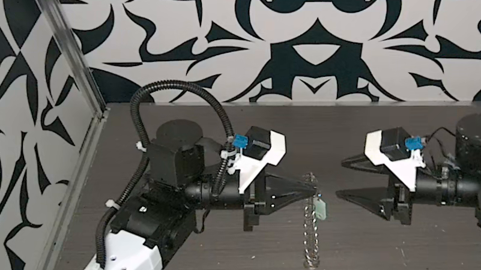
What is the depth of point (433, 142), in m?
0.565
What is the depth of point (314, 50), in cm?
114.7
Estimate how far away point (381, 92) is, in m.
1.254
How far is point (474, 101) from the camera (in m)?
1.271
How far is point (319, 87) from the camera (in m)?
1.236
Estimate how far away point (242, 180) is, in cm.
59.8
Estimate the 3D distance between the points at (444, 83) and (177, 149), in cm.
90.4
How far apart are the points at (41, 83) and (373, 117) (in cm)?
82.1
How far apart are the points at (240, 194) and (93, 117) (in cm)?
83.4
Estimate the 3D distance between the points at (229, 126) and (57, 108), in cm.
71.0
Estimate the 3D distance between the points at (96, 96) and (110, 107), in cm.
4.5
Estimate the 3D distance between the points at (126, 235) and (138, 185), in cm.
7.7
